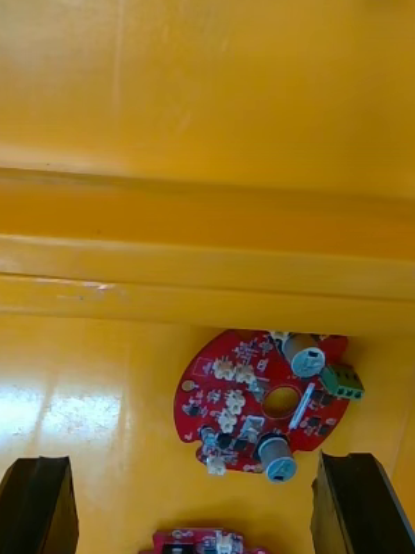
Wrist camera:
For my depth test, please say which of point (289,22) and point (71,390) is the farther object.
point (71,390)

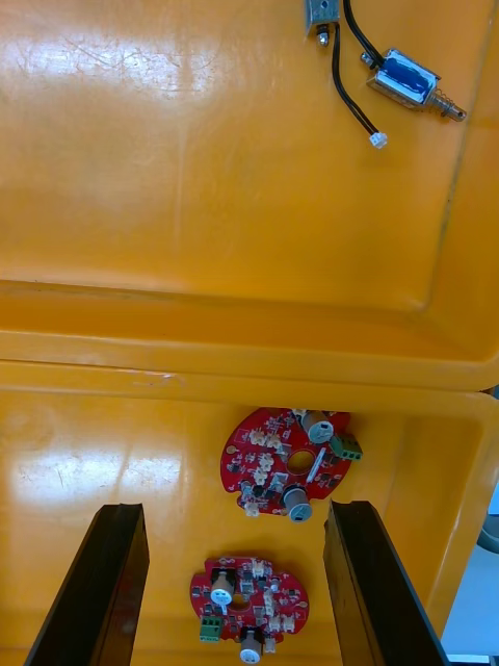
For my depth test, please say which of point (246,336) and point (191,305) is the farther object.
point (191,305)

